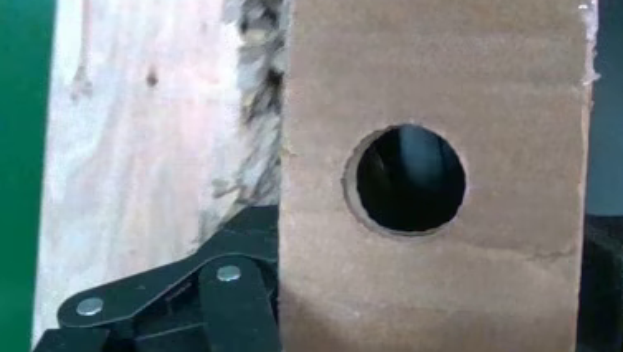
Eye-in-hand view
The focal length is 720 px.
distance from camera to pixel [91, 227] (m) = 0.448
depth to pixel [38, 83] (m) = 0.471
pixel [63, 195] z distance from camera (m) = 0.450
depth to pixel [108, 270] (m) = 0.447
